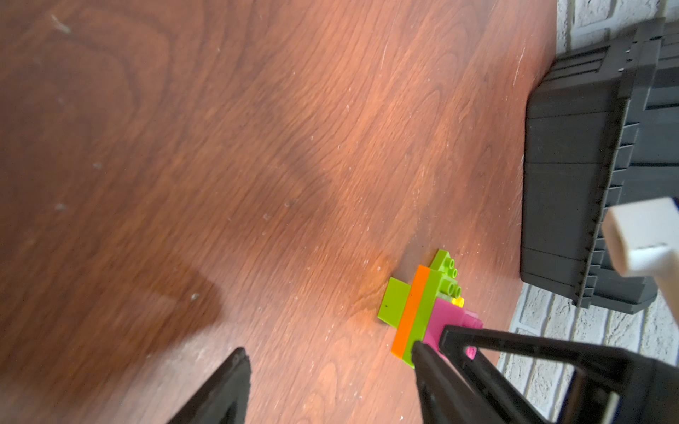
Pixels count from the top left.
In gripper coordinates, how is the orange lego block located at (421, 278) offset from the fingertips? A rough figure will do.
6 centimetres to the right / 3 centimetres down / 8 centimetres forward
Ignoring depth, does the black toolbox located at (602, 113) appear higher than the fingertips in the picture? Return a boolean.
true
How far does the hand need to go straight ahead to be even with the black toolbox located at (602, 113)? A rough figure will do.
25 centimetres
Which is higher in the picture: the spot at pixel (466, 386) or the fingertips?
the fingertips
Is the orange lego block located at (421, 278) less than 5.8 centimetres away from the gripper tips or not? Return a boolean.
false
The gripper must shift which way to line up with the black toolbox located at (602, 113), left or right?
right
